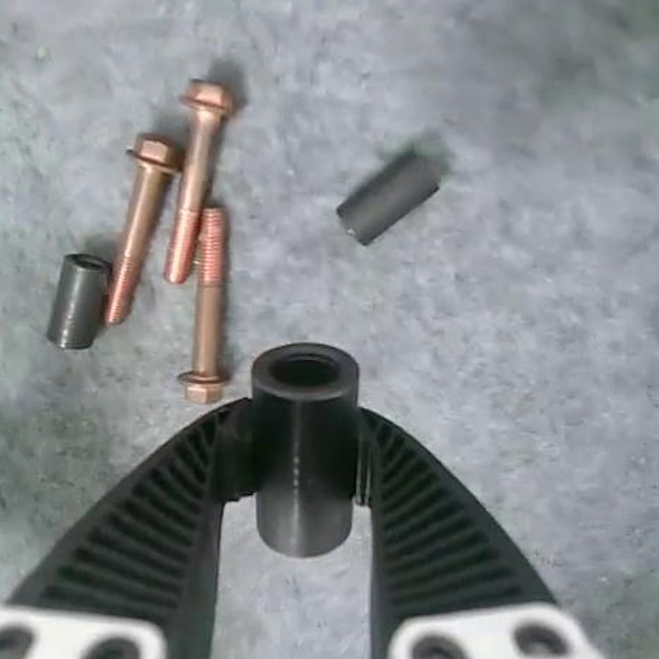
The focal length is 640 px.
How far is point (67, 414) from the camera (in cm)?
27.1
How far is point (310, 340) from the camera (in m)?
0.25
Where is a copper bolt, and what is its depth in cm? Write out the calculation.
Position in the image: (208, 100)
Opposite edges: (190, 273), (210, 83)
Span in pixels = sqrt((210 - 190)**2 + (273 - 83)**2) = 191 px
Actual span ~ 6.9 cm
Distance from the camera = focal length * actual span / span in pixels = 640 * 6.9 / 191 = 23.1 cm
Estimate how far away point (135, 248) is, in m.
0.24
